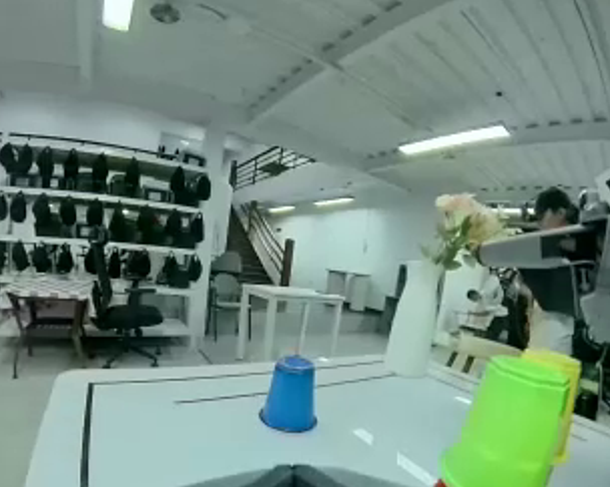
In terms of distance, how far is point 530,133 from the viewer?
9.614 feet

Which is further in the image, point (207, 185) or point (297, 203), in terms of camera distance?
point (297, 203)

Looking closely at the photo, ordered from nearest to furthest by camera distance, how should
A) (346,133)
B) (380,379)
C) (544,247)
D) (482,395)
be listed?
(482,395)
(544,247)
(380,379)
(346,133)

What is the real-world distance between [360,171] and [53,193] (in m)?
4.026

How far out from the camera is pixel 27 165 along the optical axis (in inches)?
82.46

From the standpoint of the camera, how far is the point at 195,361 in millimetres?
2524

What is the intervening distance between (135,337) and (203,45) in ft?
9.335

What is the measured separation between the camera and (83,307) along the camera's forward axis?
1790 millimetres

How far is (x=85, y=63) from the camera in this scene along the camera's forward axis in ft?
8.008

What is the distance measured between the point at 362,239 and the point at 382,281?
0.812 metres

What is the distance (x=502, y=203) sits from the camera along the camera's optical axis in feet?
15.248

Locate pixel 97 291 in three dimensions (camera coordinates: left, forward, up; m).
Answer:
(1.710, 2.159, -0.329)

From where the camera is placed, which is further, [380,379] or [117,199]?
[117,199]

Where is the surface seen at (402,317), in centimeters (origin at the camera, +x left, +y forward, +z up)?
(-20.2, 59.5, -14.7)

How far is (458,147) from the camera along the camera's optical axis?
3.494 meters

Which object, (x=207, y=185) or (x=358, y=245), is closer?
(x=207, y=185)

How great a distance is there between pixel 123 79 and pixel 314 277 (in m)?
4.164

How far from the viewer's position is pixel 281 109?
3.756m

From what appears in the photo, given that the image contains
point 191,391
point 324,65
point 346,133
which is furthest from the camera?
point 346,133

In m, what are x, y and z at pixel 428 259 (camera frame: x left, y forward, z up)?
(-0.249, 0.596, -0.026)

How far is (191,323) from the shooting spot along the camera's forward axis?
10.572 ft

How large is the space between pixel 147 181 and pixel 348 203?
3.480 meters

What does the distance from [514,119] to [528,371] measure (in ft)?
12.176
